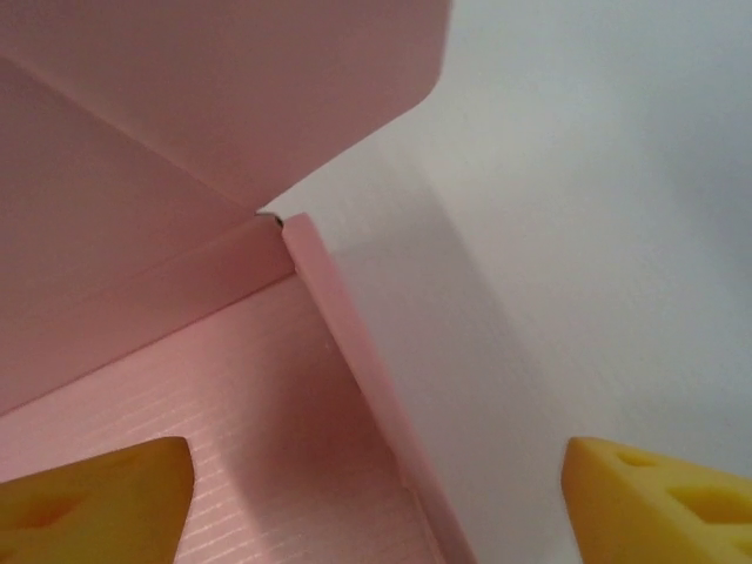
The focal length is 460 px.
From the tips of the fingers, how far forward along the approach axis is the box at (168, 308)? 0.9 in forward.
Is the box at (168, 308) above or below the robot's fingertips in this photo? The box at (168, 308) appears above the robot's fingertips in the photo.
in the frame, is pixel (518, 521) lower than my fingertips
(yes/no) Yes.
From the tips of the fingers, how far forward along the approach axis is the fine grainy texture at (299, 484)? 0.6 in forward.
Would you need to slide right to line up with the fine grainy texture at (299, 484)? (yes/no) no
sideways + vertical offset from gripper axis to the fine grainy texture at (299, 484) It's 0.8 in to the left and 1.0 in down in the gripper's frame.
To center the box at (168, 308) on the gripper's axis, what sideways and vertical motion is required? The alignment correction needed for the box at (168, 308) in the gripper's frame is 1.9 in to the left and 0.9 in up.
